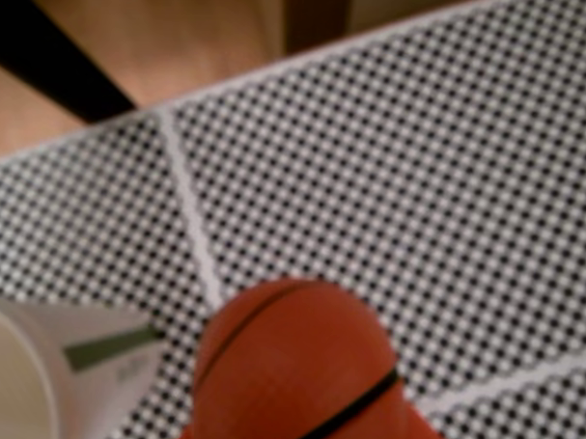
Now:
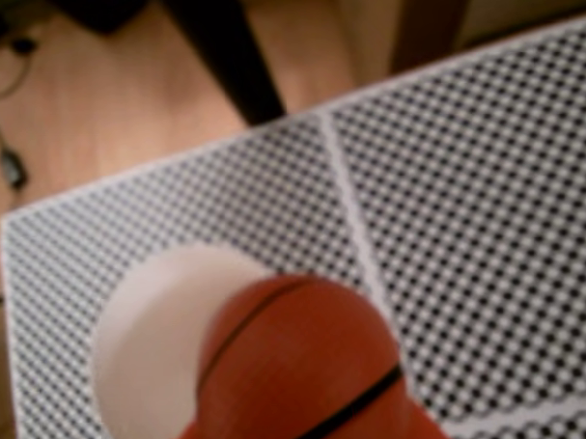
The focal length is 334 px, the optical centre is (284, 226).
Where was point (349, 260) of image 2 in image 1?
[191, 276]
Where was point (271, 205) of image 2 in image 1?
[107, 217]
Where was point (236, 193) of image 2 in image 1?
[66, 203]
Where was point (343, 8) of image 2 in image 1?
out of view
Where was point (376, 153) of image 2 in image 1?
[221, 159]
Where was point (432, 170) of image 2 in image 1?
[275, 178]
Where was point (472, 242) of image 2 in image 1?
[312, 254]
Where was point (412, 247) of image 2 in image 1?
[256, 260]
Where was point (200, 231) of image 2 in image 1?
[25, 247]
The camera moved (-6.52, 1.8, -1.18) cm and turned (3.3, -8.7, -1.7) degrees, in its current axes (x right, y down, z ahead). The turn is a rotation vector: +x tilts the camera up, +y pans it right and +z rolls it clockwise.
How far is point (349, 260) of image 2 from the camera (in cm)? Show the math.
In image 1: (191, 276)
Lens distortion: small
Without the rotation = (191, 276) rotated by (-3.3, 8.7, 1.7) degrees = (242, 292)
Parallax in x = 242 - 349 = -107 px
Pixels from centre = 242 - 284 = -42 px
Depth = (focal length * move right - pixels from centre * move ahead) / parallax = (334 * (-6.52) - (-42) * (-1.18)) / (-107) = (-2177.68 - 49.56) / (-107) = -2227.24 / (-107) = 20.8 cm
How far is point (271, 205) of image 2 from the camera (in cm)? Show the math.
In image 1: (107, 217)
Lens distortion: small
Without the rotation = (107, 217) rotated by (-3.3, 8.7, 1.7) degrees = (168, 232)
Parallax in x = 168 - 271 = -103 px
Pixels from centre = 168 - 284 = -116 px
Depth = (focal length * move right - pixels from centre * move ahead) / parallax = (334 * (-6.52) - (-116) * (-1.18)) / (-103) = (-2177.68 - 136.88) / (-103) = -2314.56 / (-103) = 22.5 cm
